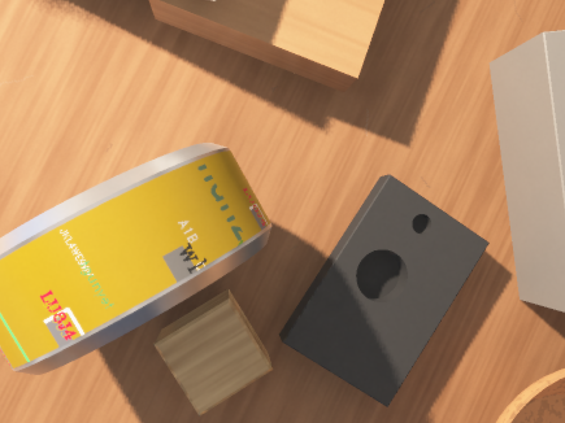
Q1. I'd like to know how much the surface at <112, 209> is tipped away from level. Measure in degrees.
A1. 13

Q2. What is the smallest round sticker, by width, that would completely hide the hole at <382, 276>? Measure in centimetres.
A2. 2

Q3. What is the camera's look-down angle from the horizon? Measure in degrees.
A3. 84

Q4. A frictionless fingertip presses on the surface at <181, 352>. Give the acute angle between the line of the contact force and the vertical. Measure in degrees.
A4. 0

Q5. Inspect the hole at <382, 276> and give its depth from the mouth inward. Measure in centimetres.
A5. 1

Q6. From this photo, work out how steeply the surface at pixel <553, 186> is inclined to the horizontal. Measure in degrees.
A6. 90

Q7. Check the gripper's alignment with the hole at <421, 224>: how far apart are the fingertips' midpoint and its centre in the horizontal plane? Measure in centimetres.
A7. 9

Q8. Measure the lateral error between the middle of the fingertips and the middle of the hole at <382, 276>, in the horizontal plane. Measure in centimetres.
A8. 6

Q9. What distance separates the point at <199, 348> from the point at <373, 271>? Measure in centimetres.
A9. 7

